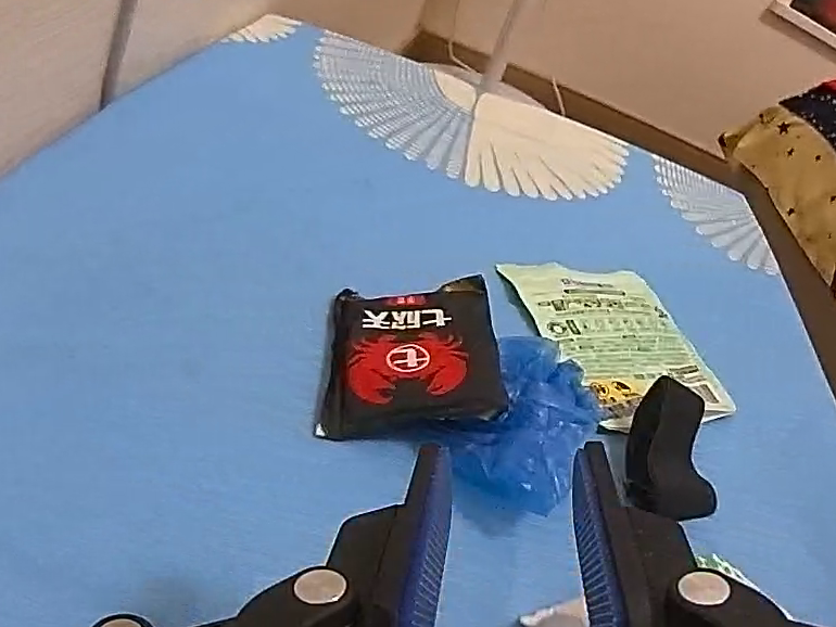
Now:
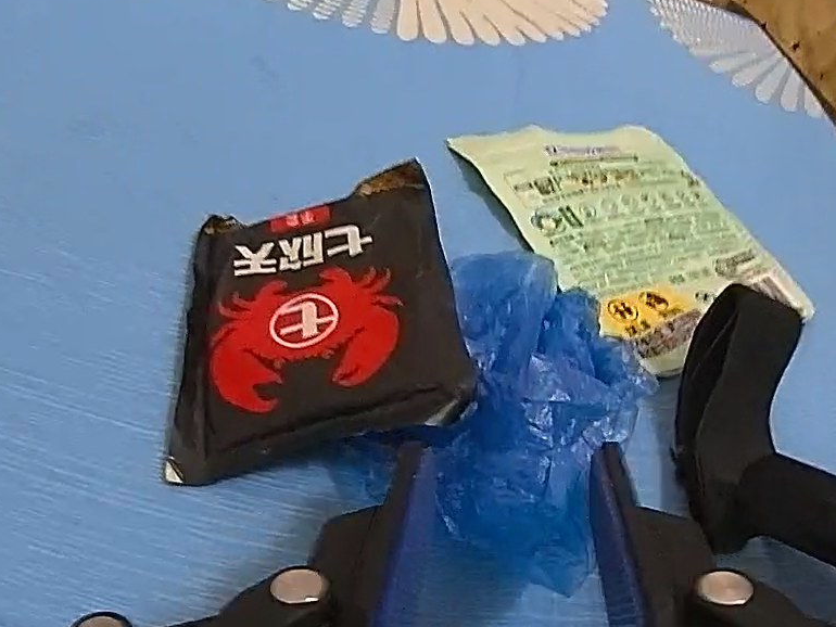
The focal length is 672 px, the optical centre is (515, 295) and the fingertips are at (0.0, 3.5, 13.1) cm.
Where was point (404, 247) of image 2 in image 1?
[471, 326]
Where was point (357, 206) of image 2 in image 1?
[442, 298]
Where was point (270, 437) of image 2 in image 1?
[385, 417]
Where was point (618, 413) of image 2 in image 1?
[585, 430]
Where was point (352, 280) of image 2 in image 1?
[438, 340]
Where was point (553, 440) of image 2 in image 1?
[548, 426]
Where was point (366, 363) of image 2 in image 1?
[446, 385]
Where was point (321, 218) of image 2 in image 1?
[419, 302]
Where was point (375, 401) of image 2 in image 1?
[450, 404]
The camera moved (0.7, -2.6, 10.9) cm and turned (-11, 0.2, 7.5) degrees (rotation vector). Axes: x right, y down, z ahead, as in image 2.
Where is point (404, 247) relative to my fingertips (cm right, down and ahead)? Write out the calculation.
In image 1: (471, 326)
Lens distortion: small
Without the rotation = (471, 326) rotated by (11, -0.2, -7.5) degrees = (464, 202)
Shift in x = 464 - 404 = 60 px
Pixels from centre = 464 - 515 = -51 px
Depth = (focal length * move right - pixels from centre * move ahead) / shift = (672 * 0.7 - (-51) * 10.9) / 60 = (470.4 - (-555.9)) / 60 = 1026.3 / 60 = 17.1 cm
Right of the camera = (x - centre x) * depth / focal length = (404 - 515) * 17.1 / 672 = -2.8 cm
Down from the camera = (y - centre y) * depth / focal length = (247 - 295) * 17.1 / 672 = -1.2 cm
Offset = (right, down, depth) - fingertips = (-2.8, -1.2, 17.1) - (0.0, 3.5, 13.1) = (-2.8, -4.7, 4.0) cm
Between the fingers? no
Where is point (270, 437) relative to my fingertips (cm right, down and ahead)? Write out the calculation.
In image 1: (385, 417)
Lens distortion: large, but it mostly cancels out here
Without the rotation = (385, 417) rotated by (11, -0.2, -7.5) degrees = (393, 303)
Shift in y = 303 - 437 = -134 px
Pixels from centre = 303 - 295 = 8 px
Depth = (focal length * move down - pixels from centre * move ahead) / shift = (672 * (-2.6) - 8 * 10.9) / (-134) = (-1747.2 - 87.2) / (-134) = -1834.4 / (-134) = 13.7 cm
Right of the camera ≈ -5.3 cm
Down from the camera ≈ 3.1 cm
Offset = (right, down, depth) - fingertips = (-5.3, 3.1, 13.7) - (0.0, 3.5, 13.1) = (-5.3, -0.4, 0.6) cm
Between the fingers? no
